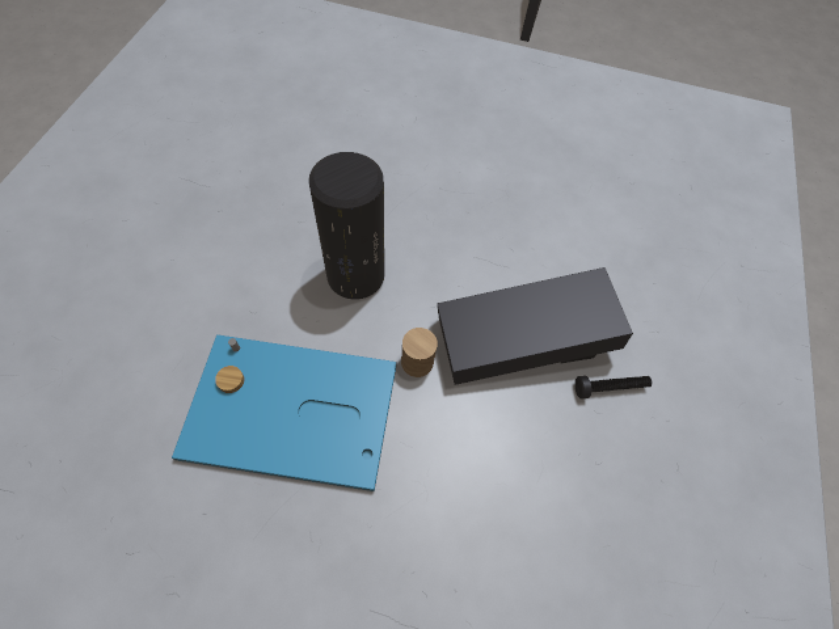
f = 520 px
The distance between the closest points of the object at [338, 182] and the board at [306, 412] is 0.06 meters.
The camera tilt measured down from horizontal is 62 degrees.
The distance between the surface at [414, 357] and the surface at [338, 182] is 0.14 meters.
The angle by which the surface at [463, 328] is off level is 9 degrees.
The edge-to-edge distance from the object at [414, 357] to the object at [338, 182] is 0.06 meters.
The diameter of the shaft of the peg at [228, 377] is 0.02 meters.
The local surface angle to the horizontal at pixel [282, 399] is 0 degrees.
